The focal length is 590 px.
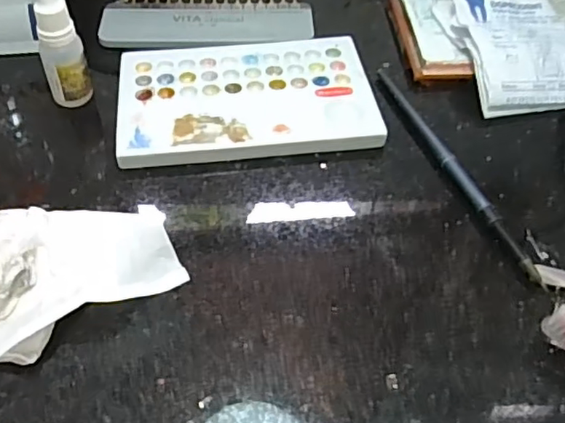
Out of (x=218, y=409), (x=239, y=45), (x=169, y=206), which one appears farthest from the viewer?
(x=239, y=45)

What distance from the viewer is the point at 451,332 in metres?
0.277

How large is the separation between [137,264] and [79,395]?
0.060 metres

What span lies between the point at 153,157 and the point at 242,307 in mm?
103

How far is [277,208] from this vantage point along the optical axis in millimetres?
314

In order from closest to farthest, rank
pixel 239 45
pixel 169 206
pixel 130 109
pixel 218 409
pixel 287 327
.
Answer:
pixel 218 409 → pixel 287 327 → pixel 169 206 → pixel 130 109 → pixel 239 45

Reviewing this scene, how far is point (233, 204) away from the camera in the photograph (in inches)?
12.38

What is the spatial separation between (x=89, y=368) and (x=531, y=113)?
0.295m

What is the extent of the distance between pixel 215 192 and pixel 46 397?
13.2 cm

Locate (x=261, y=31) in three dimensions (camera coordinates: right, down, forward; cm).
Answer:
(-1.6, -12.5, 40.1)

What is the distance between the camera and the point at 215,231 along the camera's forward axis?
0.993 ft

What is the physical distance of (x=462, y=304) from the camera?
0.939 feet

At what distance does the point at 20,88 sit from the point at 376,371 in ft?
0.911

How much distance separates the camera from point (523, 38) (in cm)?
37.8

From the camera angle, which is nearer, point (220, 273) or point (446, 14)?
point (220, 273)

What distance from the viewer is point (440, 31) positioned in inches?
15.53

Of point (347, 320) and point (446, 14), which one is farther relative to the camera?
point (446, 14)

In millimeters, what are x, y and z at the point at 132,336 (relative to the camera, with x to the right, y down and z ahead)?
(-69, 57, 266)

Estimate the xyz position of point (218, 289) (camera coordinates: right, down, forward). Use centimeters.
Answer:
(-3.2, 3.7, 28.3)

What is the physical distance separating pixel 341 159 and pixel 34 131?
0.184 m

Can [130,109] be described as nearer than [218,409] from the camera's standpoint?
No

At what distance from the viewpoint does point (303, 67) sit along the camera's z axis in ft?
1.222

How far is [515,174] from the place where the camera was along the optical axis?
0.340 meters
